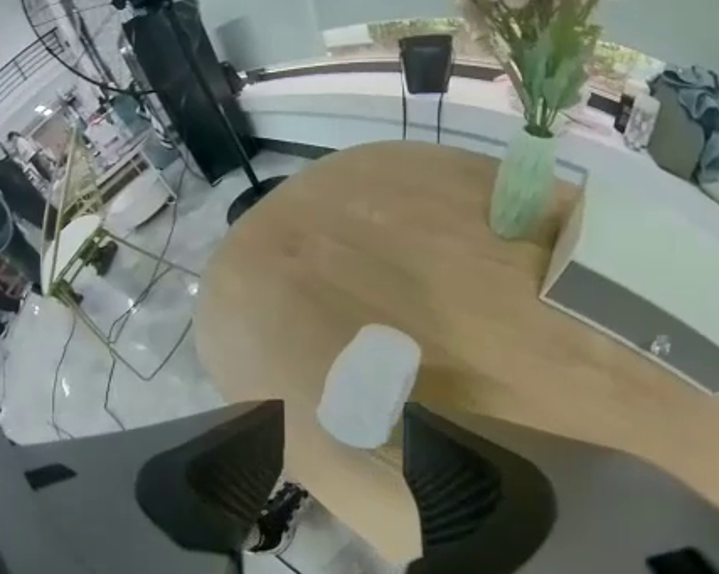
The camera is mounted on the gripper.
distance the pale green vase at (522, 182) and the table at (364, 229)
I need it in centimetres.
approx. 19.2 centimetres
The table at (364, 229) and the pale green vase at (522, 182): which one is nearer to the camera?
the pale green vase
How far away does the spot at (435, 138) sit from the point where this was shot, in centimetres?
approx. 81.5 centimetres
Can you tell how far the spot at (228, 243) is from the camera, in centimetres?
approx. 36.4 centimetres
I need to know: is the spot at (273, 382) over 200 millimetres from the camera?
yes
